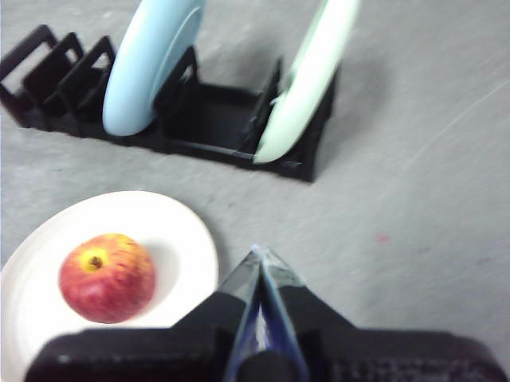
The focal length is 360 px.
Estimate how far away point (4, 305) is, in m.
0.32
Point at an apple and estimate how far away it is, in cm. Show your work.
Position in the image: (107, 278)
Edge pixels: (88, 240), (127, 318)
Apparent span = sqrt((127 - 88)**2 + (318 - 240)**2) = 87 px
Real span ~ 7.1 cm
Distance = focal length * real span / apparent span = 360 * 7.1 / 87 = 29.4 cm
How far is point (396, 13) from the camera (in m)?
0.57
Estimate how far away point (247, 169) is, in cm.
41.4
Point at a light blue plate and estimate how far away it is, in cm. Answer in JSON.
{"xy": [163, 27], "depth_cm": 30.4}
